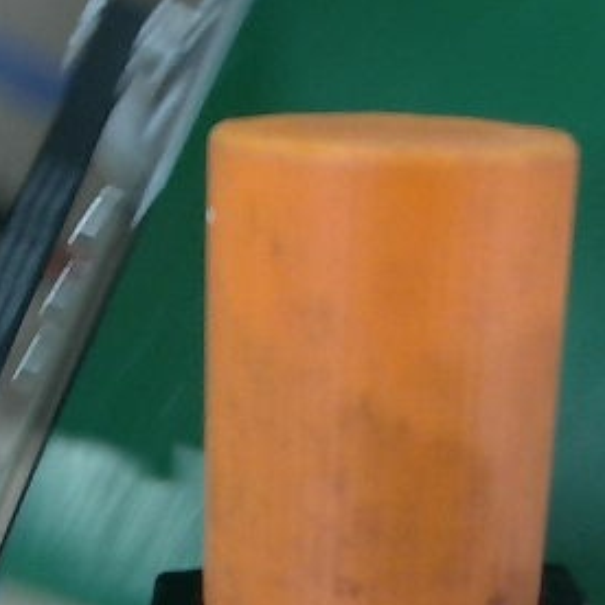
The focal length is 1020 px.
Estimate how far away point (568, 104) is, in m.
0.210
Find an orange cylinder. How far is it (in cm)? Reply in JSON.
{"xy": [384, 435], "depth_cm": 11.7}
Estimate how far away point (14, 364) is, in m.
0.224
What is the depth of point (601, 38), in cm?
21.0
